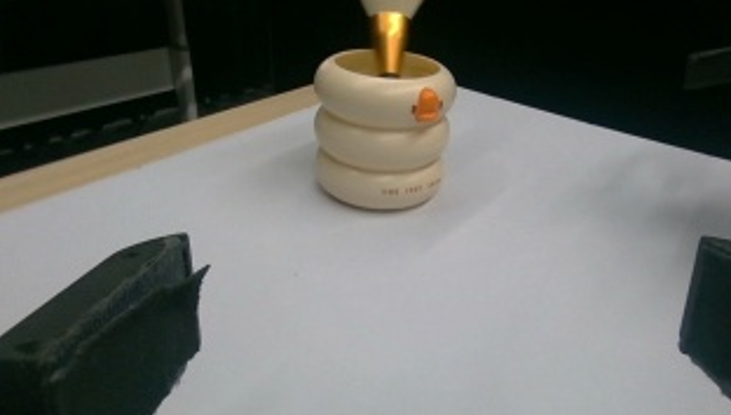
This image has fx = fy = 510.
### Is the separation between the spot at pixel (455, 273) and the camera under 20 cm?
No

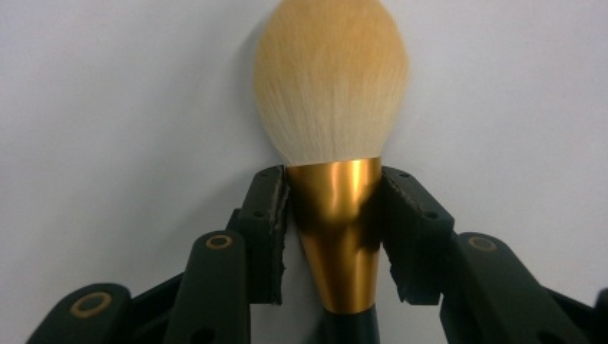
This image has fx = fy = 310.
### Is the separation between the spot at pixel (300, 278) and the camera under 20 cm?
Yes

